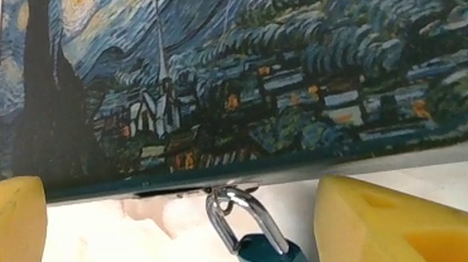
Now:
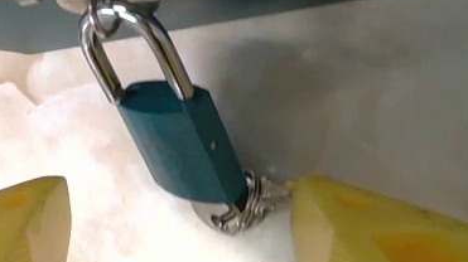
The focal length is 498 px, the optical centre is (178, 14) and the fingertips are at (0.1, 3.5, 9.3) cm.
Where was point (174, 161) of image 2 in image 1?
out of view
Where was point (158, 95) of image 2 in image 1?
[262, 248]
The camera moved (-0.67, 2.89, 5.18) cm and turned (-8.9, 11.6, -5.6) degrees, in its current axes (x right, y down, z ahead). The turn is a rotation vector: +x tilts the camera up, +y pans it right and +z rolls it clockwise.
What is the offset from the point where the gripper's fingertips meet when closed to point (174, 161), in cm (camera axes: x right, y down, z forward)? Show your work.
Same point in image 1: out of view, so can't triangulate
Depth by eye ≈ 10.0 cm
Right of the camera = (x - centre x) × depth / focal length = (174 - 178) × 10.0 / 498 = -0.1 cm
Down from the camera = (y - centre y) × depth / focal length = (161 - 14) × 10.0 / 498 = 3.0 cm
Offset = (right, down, depth) - fingertips = (-0.1, 3.0, 10.0) - (0.1, 3.5, 9.3) = (-0.2, -0.5, 0.7) cm
Would closing now pinch that exact spot? maybe
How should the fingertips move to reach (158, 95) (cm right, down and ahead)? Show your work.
Same point in image 1: (262, 248)
Lens distortion: small
With the camera's turn undone = (262, 248) rotated by (8.9, -11.6, 5.6) degrees = (140, 159)
Shift in y = 159 - 95 = 64 px
Pixels from centre = 159 - 14 = 145 px
Depth = (focal length × move down - pixels from centre × move ahead) / shift = (498 × 2.89 - 145 × 5.18) / 64 = (1439.22 - 751.1) / 64 = 688.12 / 64 = 10.8 cm
Right of the camera = (x - centre x) × depth / focal length = (158 - 178) × 10.8 / 498 = -0.4 cm
Down from the camera = (y - centre y) × depth / focal length = (95 - 14) × 10.8 / 498 = 1.8 cm
Offset = (right, down, depth) - fingertips = (-0.4, 1.8, 10.8) - (0.1, 3.5, 9.3) = (-0.5, -1.7, 1.5) cm
Would closing now pinch that exact spot? no
